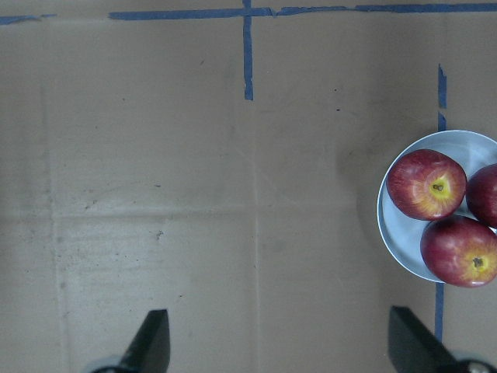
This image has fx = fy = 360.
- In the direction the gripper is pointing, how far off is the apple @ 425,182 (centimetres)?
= 22.4
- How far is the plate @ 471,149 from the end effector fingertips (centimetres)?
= 38.8
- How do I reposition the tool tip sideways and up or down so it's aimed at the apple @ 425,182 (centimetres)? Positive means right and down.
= [16.9, -4.1]
